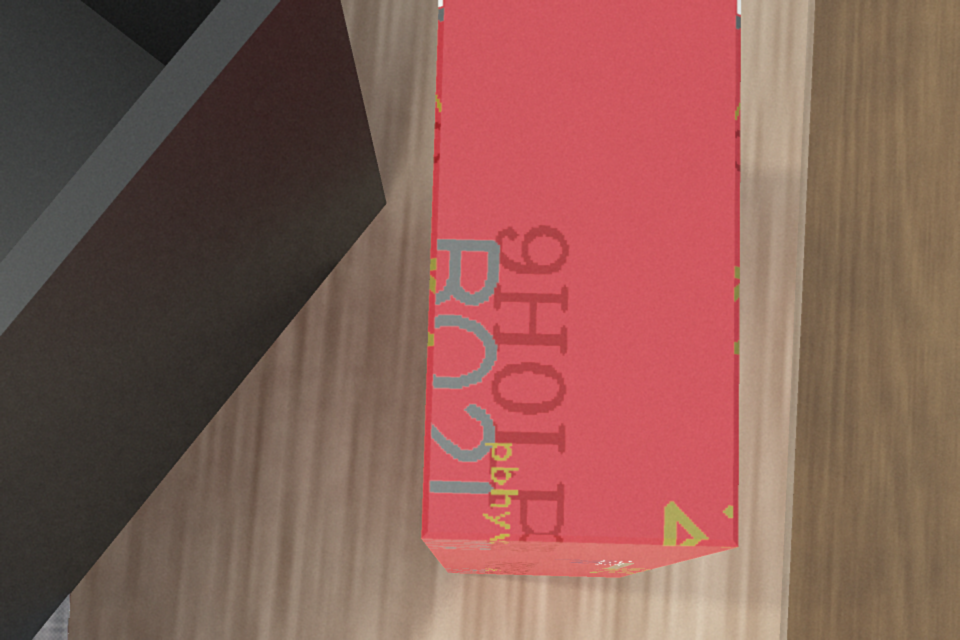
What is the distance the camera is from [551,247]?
0.755 feet

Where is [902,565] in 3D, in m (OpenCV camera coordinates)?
(0.248, 0.144, 1.080)

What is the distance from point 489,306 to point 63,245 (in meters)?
0.067

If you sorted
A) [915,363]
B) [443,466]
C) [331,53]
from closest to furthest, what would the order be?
[443,466] < [331,53] < [915,363]

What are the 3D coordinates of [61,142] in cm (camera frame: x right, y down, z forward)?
(-9.8, -4.2, 43.2)

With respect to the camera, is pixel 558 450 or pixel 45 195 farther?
pixel 45 195

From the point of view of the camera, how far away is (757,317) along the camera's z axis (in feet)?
1.405

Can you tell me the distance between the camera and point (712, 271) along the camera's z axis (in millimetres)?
230

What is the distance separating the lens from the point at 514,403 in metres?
0.227

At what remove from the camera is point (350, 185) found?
38.5cm

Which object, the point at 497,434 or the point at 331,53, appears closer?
the point at 497,434

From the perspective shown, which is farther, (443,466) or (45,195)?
(45,195)

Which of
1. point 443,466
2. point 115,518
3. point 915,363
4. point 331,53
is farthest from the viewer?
point 915,363

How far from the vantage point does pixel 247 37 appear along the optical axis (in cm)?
26.2

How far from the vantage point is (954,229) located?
1112 mm

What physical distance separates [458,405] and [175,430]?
183 mm

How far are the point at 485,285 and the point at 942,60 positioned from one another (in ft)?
3.135

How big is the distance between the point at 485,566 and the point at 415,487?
0.239 feet

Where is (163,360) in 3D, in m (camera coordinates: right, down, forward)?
(-0.060, 0.008, 0.347)

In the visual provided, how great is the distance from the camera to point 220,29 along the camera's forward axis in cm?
26.3

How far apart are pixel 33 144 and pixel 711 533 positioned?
255mm

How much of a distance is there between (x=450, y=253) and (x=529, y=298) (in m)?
0.011

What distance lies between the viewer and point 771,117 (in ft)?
1.430
